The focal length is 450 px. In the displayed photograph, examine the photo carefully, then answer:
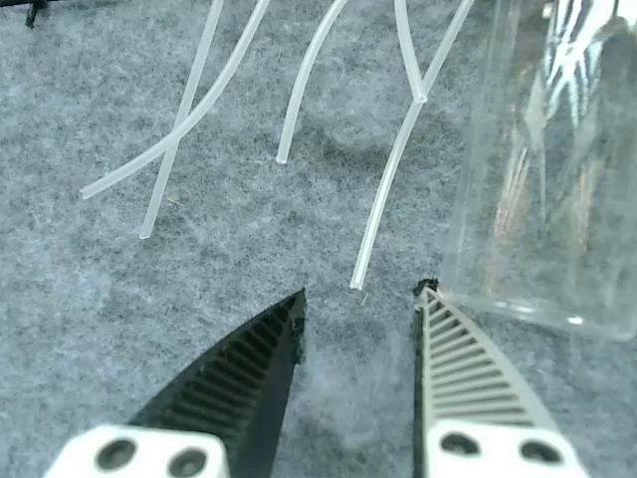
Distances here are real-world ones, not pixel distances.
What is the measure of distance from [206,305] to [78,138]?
0.07 meters

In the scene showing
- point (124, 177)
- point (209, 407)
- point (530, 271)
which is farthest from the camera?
point (124, 177)

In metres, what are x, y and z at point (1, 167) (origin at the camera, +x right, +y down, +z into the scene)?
(-0.110, -0.024, 0.156)

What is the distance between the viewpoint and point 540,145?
0.421 ft

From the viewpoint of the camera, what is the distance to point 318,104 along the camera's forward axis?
0.14 m

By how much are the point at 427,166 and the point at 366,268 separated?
0.04m

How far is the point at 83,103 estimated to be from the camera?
152 millimetres

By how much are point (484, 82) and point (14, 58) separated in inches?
6.25

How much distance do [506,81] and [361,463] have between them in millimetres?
119

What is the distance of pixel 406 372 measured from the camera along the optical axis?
13.0cm

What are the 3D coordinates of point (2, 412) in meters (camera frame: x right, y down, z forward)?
(-0.106, 0.059, 0.151)

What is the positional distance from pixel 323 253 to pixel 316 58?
0.198 feet

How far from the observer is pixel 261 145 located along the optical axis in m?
0.14

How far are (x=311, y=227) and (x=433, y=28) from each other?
70mm

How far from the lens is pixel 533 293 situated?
127 millimetres

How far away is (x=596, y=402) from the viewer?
0.12m

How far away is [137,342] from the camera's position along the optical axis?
144mm

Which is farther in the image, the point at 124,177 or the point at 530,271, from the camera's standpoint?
the point at 124,177

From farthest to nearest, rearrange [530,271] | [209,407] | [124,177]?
1. [124,177]
2. [530,271]
3. [209,407]

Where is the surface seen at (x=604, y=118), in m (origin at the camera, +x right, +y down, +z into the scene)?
(0.080, -0.034, 0.126)

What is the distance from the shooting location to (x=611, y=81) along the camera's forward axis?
0.13 m
